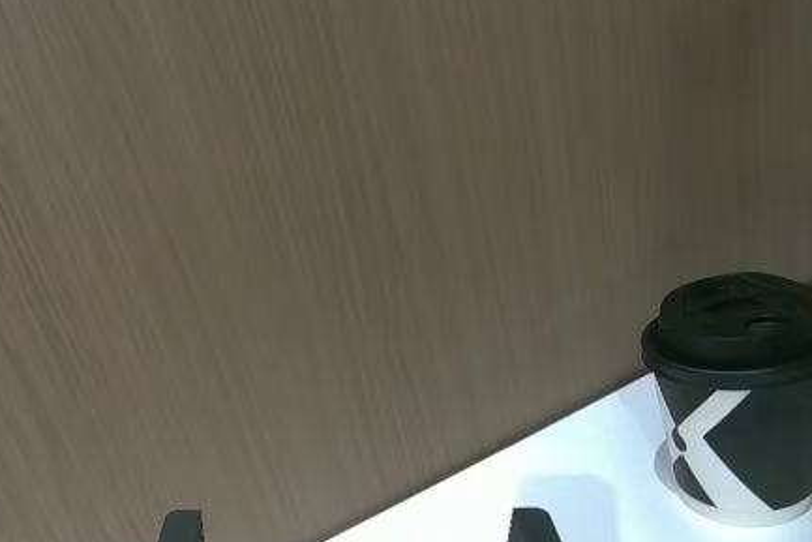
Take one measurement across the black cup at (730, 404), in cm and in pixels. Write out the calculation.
Real span ≈ 12.2 cm
Endpoints: (700, 511), (768, 275)
Span in the image = √((768 − 700)² + (511 − 275)²) = 246 px
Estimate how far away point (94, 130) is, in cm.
33.3
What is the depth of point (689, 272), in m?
0.522
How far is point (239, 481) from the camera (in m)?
0.417
